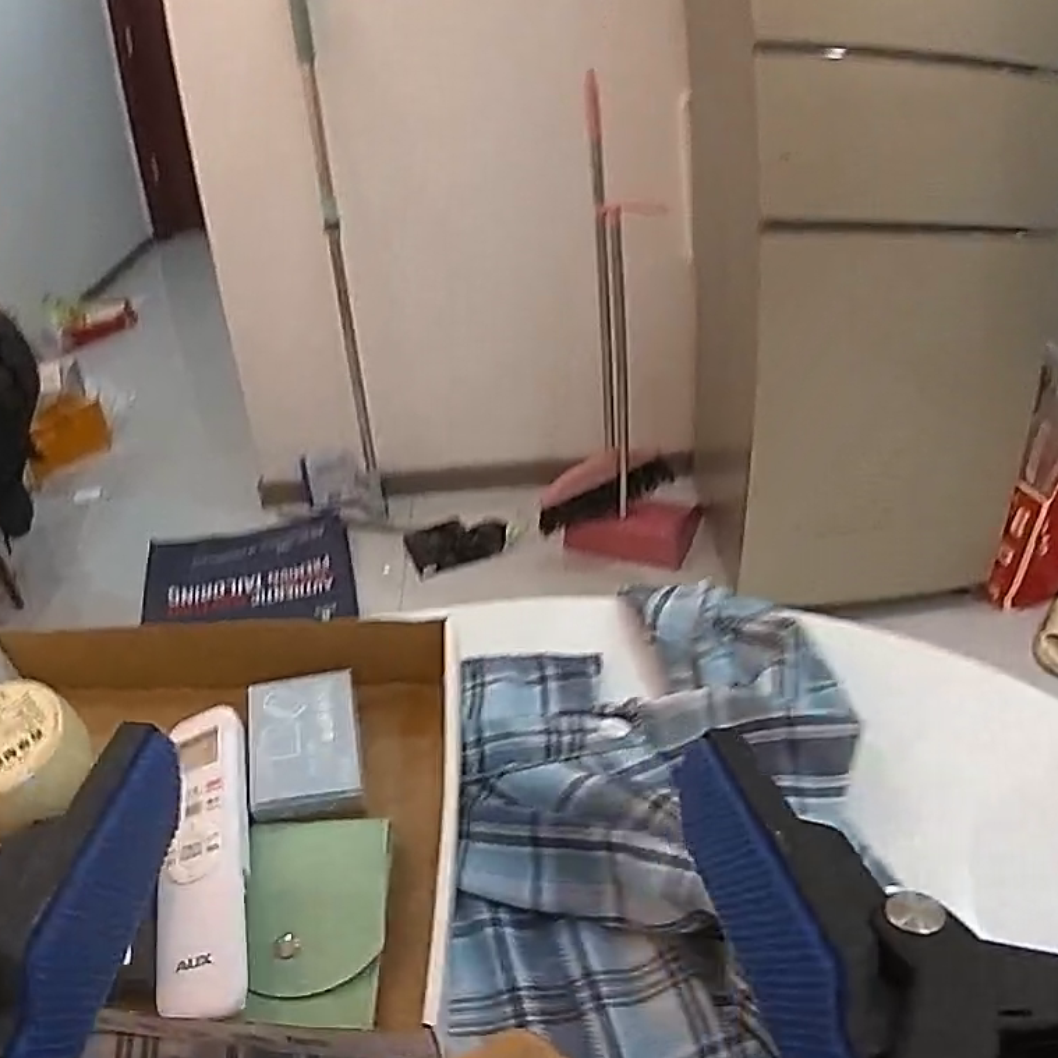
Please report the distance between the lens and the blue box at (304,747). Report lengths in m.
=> 0.342 meters
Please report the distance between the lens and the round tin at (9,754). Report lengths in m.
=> 0.319 meters
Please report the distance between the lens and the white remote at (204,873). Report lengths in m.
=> 0.297 meters
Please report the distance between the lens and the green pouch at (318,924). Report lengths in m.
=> 0.289 meters
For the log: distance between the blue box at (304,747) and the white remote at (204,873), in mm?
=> 69 millimeters
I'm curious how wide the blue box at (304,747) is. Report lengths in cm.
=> 4.6 centimeters
